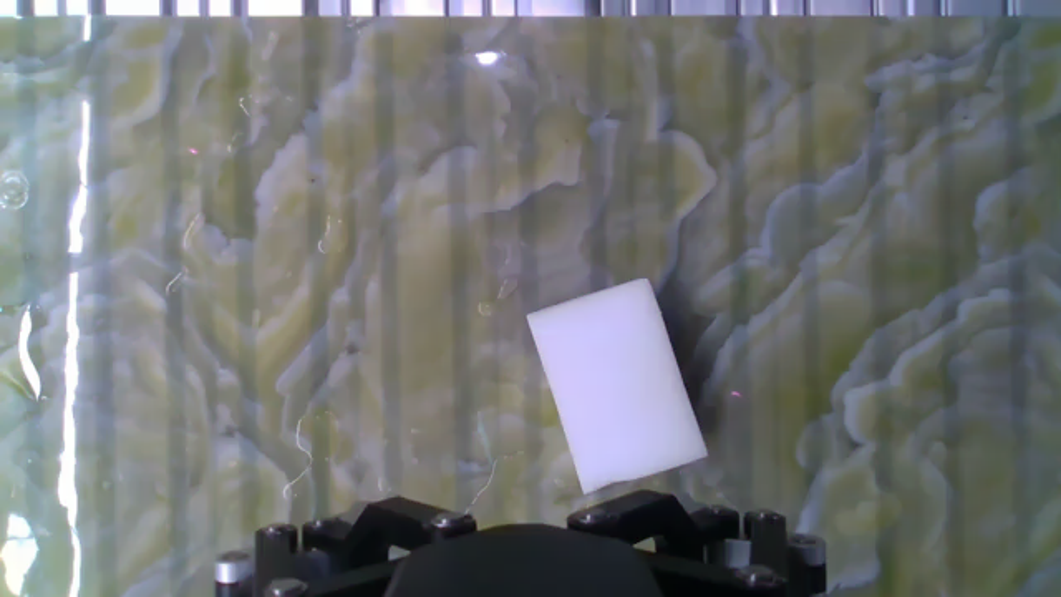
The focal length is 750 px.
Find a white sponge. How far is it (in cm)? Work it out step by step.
Pixel: (627, 420)
Opposite edges: (588, 296), (646, 474)
Size in the image = sqrt((646 - 588)^2 + (474 - 296)^2) = 187 px
Physical size ≈ 9.8 cm
Depth = focal length * physical size / size in the image = 750 * 9.8 / 187 = 39.3 cm
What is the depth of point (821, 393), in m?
0.429
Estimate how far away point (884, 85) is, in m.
0.430
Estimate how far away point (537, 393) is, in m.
0.427
